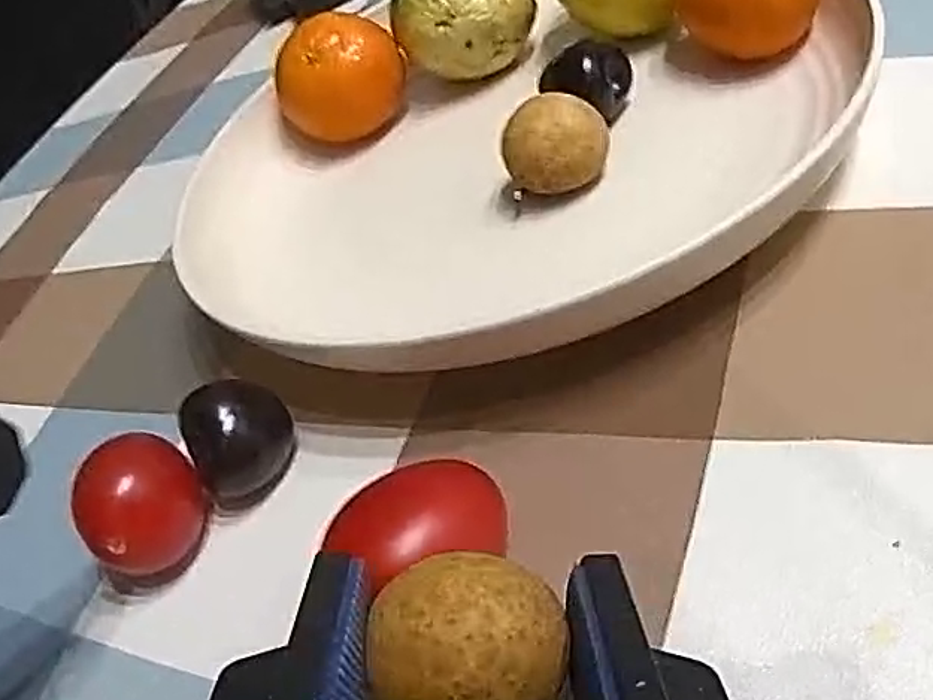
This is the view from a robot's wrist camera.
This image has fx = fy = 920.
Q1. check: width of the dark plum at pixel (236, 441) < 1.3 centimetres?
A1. No

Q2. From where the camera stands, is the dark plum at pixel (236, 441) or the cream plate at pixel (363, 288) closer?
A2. Going with the dark plum.

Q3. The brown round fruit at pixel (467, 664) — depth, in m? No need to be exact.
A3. It's about 0.11 metres away.

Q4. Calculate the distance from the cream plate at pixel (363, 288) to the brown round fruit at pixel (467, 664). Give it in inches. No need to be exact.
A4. Straight line: 5 inches.

